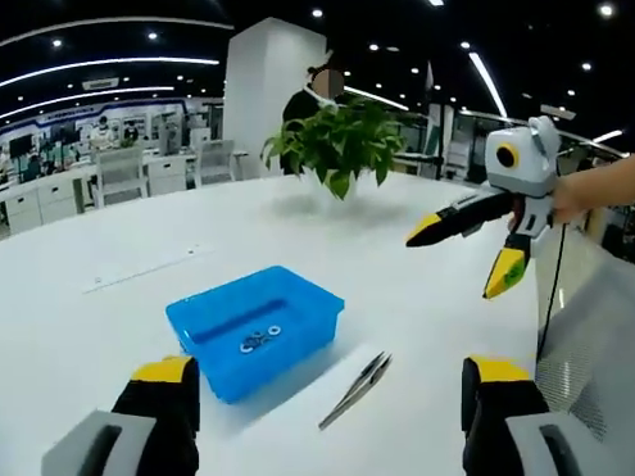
Input: Which is closest to the camera between the spot at pixel (474, 125) and the spot at pixel (276, 81)?
Output: The spot at pixel (276, 81) is the nearer one.
Input: Which is further into the scene, the spot at pixel (185, 312) or the spot at pixel (270, 291)?
Output: The spot at pixel (270, 291), it's more distant.
Input: nearer the camera? the spot at pixel (332, 347) or the spot at pixel (318, 155)
Output: Looks like the spot at pixel (332, 347).
Input: What is the Euclidean distance between the spot at pixel (185, 312) and the spot at pixel (276, 81)? Answer in cm.
Output: Close to 342.8 cm.
Input: Roughly how far is the spot at pixel (474, 125) from the spot at pixel (318, 155) in the actual scene? Answer in cm.
Output: That's roughly 549.1 cm.
Input: please estimate depth for the spot at pixel (209, 84)
Answer in cm.
Output: Its depth is about 483.0 cm.
